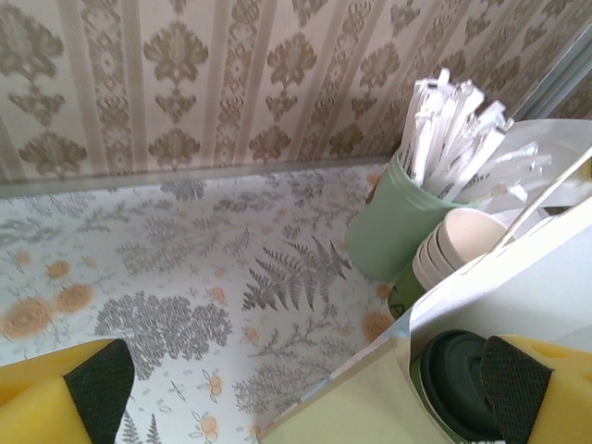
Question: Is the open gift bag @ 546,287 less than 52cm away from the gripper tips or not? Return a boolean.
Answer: True

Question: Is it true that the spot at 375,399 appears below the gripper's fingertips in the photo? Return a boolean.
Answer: True

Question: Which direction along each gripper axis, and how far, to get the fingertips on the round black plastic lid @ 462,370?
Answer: Right: 12.6cm / down: 15.5cm / forward: 13.3cm

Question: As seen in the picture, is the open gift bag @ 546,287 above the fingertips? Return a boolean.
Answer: True

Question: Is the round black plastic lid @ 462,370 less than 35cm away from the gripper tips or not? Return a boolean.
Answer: True

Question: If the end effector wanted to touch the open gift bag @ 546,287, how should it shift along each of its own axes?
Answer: Right: 19.2cm / down: 9.6cm / forward: 16.2cm

